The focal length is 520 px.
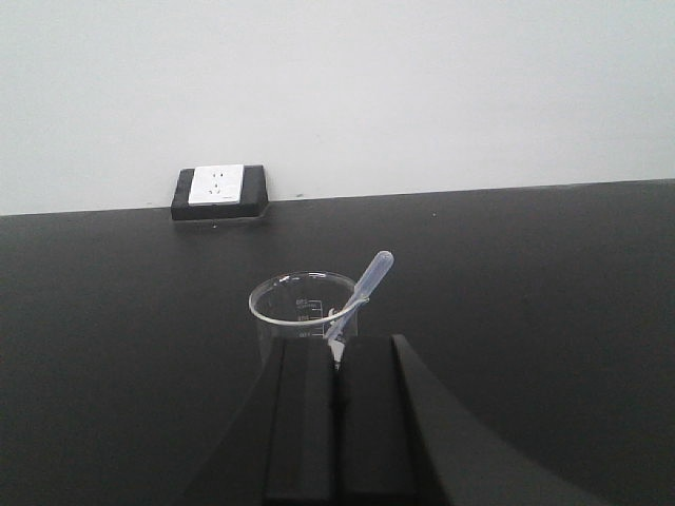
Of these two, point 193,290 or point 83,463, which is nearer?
point 83,463

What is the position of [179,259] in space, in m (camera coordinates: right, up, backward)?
(-0.208, -0.028, -0.686)

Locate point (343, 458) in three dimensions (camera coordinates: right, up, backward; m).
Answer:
(0.001, -0.034, -0.082)

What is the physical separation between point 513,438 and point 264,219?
562mm

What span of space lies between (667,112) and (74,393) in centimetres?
94.8

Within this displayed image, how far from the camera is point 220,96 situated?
877mm

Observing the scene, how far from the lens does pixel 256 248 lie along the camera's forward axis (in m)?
0.703

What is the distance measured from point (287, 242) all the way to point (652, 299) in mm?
432

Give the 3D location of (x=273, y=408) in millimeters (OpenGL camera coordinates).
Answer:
(-11, -29, -90)

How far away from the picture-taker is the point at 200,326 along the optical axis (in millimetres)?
508

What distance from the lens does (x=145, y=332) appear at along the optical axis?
505mm

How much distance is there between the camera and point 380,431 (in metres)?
0.088

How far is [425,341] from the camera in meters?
0.452

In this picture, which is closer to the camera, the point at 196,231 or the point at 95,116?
the point at 196,231

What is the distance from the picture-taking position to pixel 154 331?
50.6 cm

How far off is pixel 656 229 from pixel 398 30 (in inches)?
18.82

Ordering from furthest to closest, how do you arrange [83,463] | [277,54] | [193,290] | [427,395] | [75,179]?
[75,179] → [277,54] → [193,290] → [83,463] → [427,395]

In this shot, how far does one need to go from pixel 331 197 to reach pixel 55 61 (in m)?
0.510

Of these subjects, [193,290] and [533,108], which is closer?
[193,290]

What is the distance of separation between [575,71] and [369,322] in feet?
2.030

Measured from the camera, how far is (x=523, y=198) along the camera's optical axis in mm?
837

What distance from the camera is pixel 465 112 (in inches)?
34.60

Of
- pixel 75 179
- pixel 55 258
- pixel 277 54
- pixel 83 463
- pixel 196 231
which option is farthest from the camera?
pixel 75 179
